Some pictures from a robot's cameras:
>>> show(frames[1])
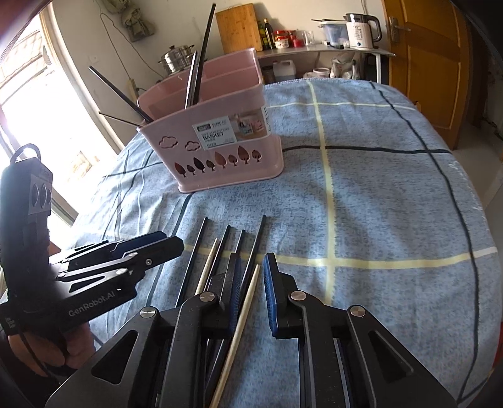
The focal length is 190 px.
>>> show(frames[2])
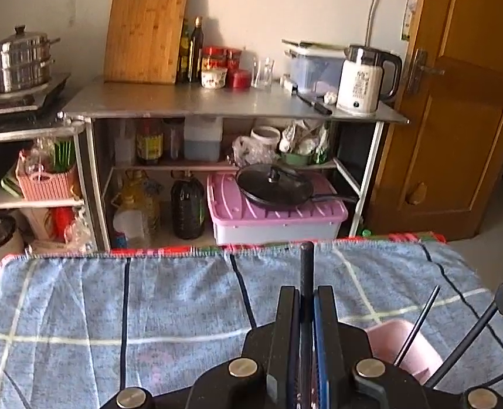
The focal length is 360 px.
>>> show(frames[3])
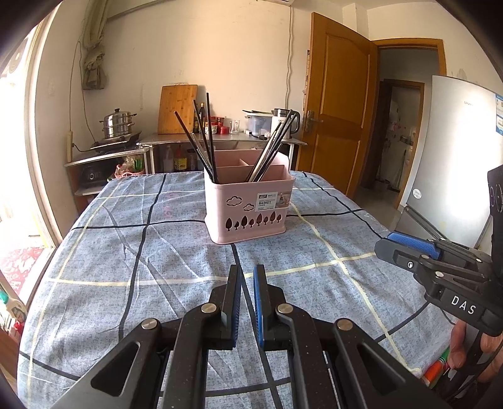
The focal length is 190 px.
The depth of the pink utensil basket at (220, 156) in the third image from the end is 8 in.
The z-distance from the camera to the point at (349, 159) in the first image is 8 in.
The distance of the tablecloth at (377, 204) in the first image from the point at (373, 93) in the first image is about 13 in.
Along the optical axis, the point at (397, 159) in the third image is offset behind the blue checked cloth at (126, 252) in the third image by 101 in.
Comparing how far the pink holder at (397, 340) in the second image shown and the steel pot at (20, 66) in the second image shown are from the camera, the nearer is the pink holder.
